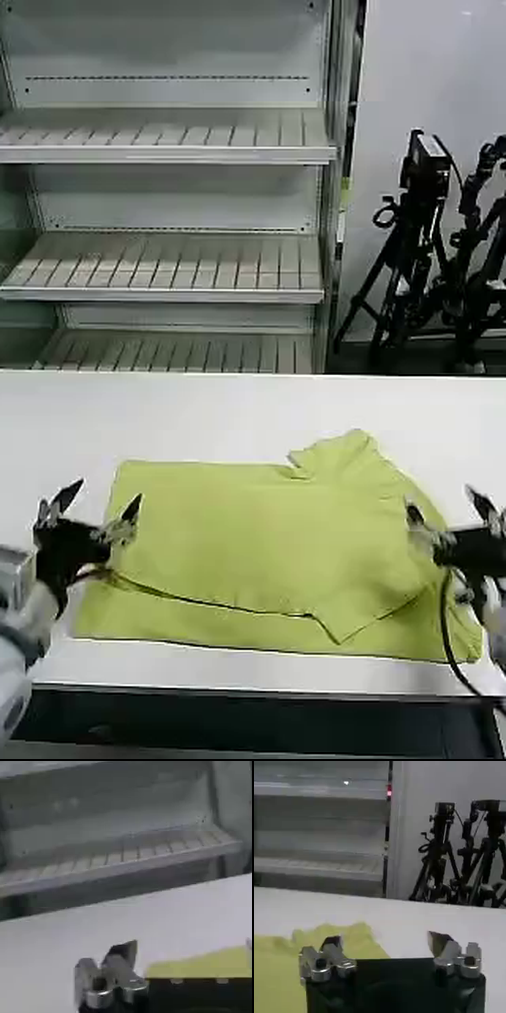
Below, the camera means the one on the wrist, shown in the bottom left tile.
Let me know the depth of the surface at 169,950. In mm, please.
Its depth is about 424 millimetres.
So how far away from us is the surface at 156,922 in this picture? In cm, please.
Its depth is about 50.5 centimetres.
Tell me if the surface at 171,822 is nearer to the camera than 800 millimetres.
no
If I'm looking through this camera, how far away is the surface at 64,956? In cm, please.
Close to 47.2 centimetres.
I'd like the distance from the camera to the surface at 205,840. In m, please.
It's about 1.151 metres away.
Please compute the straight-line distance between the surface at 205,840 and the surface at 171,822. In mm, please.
~274 millimetres
